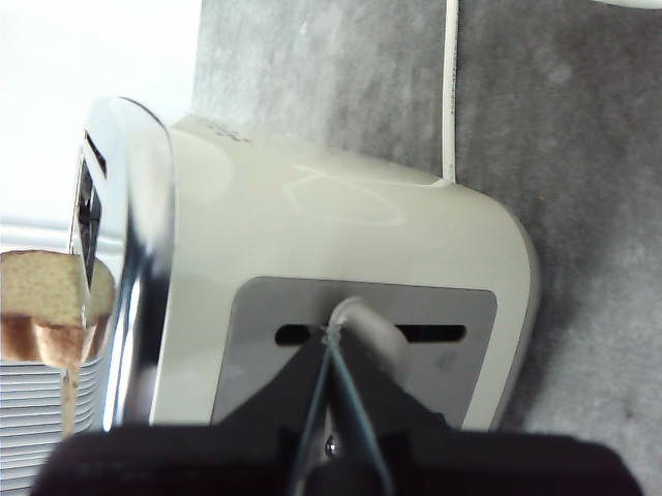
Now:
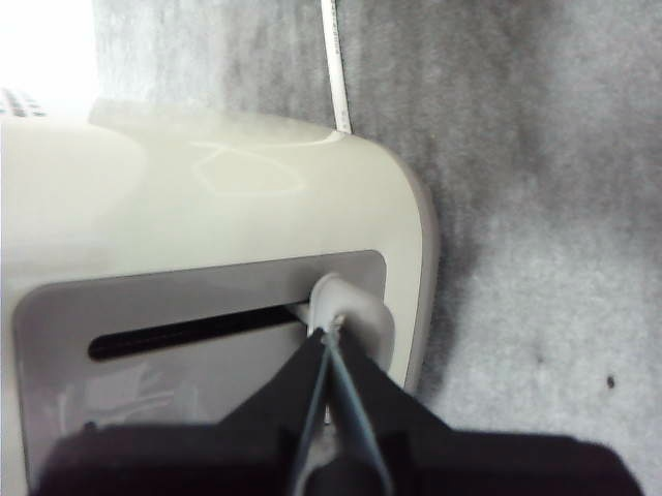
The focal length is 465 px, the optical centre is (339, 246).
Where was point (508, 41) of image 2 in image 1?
[628, 126]
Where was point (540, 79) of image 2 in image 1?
[656, 162]
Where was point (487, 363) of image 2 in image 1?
[574, 412]
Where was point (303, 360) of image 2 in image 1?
on the gripper
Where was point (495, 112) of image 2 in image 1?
[609, 185]
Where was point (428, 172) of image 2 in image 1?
[533, 229]
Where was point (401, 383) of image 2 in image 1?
[488, 419]
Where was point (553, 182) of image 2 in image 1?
[661, 254]
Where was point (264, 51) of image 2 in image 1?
[375, 102]
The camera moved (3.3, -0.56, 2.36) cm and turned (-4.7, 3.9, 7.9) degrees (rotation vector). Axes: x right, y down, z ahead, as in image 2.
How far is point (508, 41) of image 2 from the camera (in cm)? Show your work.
In image 1: (628, 126)
Lens distortion: small
With the camera's turn undone = (628, 126) rotated by (4.7, -3.9, -7.9) degrees = (572, 53)
Shift in x = 572 - 508 = 64 px
Pixels from centre = 572 - 339 = 233 px
Depth = (focal length · move right - pixels from centre · move ahead) / shift = (465 · 3.3 - 233 · 2.36) / 64 = (1534.5 - 549.88) / 64 = 984.62 / 64 = 15.4 cm
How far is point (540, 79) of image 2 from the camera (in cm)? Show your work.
In image 1: (656, 162)
Lens distortion: small
With the camera's turn undone = (656, 162) rotated by (4.7, -3.9, -7.9) degrees = (601, 86)
Shift in x = 601 - 540 = 61 px
Pixels from centre = 601 - 339 = 262 px
Depth = (focal length · move right - pixels from centre · move ahead) / shift = (465 · 3.3 - 262 · 2.36) / 61 = (1534.5 - 618.32) / 61 = 916.18 / 61 = 15.0 cm
